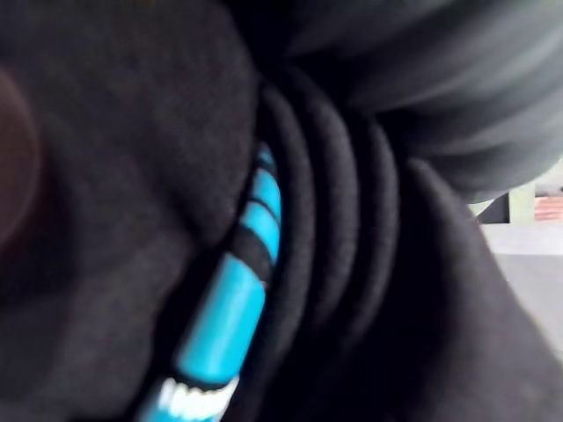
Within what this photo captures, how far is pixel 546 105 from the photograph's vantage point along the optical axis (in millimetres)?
62

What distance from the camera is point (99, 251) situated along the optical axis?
47 millimetres

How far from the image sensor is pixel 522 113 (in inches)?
2.47

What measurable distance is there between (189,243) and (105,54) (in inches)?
1.86

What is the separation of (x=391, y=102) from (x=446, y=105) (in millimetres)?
13

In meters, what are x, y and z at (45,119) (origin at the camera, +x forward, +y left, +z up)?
(0.059, 0.054, 0.022)

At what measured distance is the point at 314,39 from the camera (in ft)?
0.198

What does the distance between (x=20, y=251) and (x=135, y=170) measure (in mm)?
29

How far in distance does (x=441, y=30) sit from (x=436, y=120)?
20 millimetres

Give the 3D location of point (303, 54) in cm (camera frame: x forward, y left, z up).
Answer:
(6.3, -0.3, 3.9)

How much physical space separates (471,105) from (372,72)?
2.4cm

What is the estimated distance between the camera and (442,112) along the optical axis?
0.065 metres

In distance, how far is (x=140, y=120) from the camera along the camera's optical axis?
0.062 meters

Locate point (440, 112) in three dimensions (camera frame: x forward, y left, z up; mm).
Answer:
(65, -37, 26)

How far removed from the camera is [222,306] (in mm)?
47

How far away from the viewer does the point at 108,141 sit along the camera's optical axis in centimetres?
6.1

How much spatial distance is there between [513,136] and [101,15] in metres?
0.102

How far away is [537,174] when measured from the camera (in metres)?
0.079
